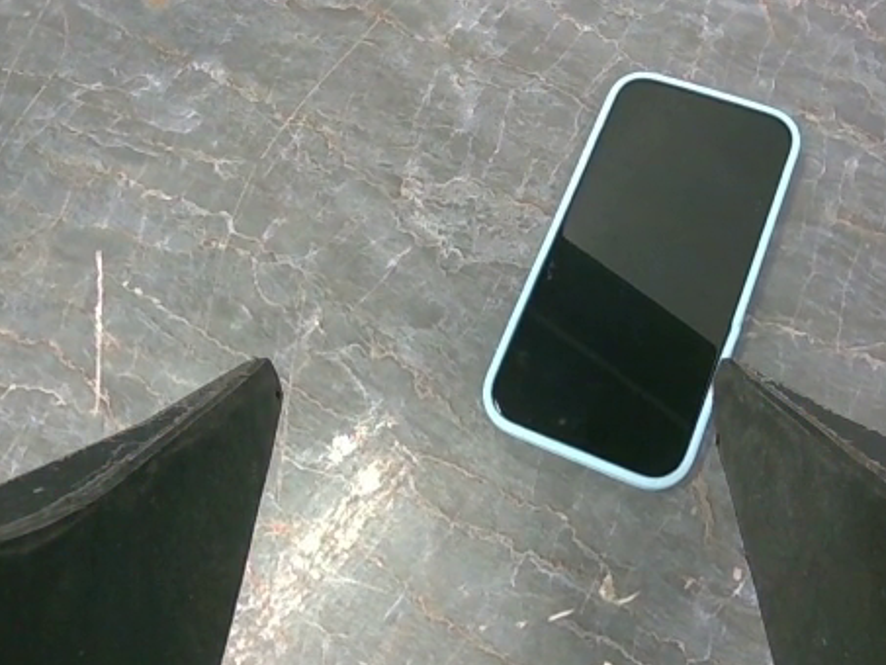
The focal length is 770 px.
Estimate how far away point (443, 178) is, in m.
0.311
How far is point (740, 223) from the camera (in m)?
0.277
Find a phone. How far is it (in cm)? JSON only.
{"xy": [628, 313], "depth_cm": 27.0}
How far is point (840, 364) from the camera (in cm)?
26.7
